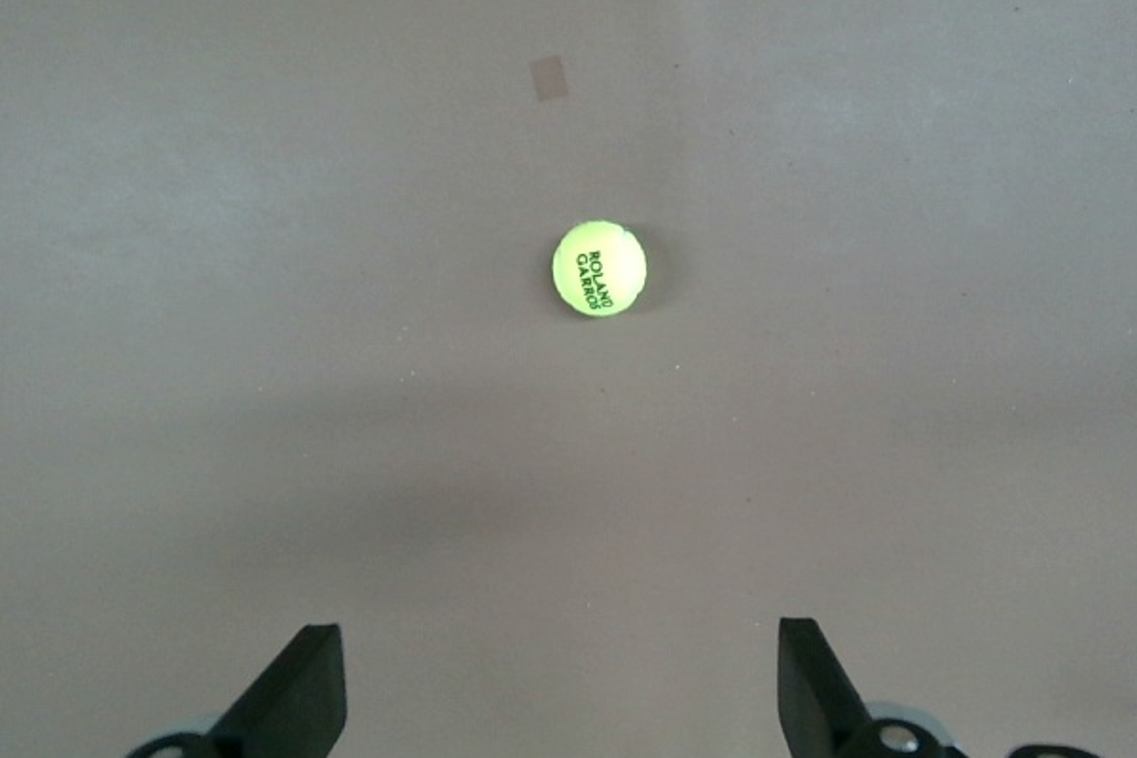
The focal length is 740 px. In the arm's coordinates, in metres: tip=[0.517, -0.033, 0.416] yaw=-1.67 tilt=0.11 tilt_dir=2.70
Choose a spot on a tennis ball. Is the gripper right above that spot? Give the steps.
Tennis ball: at (599, 268)
Where the gripper would land: (618, 338)
Error right in the picture ~ -0.011 m
Error up in the picture ~ 0.058 m
Picture right, in the arm's axes = (cos(yaw), sin(yaw)) = (cos(-1.67), sin(-1.67)) = (-0.099, -0.995)
Picture up, in the arm's axes = (-sin(yaw), cos(yaw)) = (0.995, -0.099)
Move = error right * picture right + error up * picture up = -0.011 * (-0.099, -0.995) + 0.058 * (0.995, -0.099) = (0.059, 0.005) m
Target = tip + move = (0.517, -0.033) + (0.059, 0.005) = (0.576, -0.028) m
Length of the move = sqrt(0.059**2 + 0.005**2) = 0.059 m
Lined up (within 0.02 m)? 0.059 >= 0.02, so no
